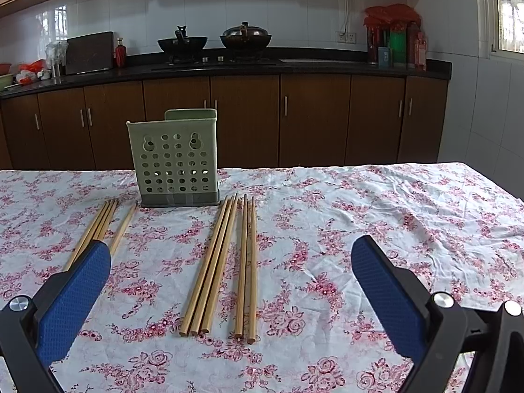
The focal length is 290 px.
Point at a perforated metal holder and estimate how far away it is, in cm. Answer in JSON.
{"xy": [173, 152], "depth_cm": 40.3}
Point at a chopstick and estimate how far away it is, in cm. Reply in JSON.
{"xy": [220, 217], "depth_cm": 39.7}
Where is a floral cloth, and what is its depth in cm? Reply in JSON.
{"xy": [303, 391], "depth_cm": 16.4}
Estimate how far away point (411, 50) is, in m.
1.59
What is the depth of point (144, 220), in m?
0.40
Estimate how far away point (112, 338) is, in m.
0.21
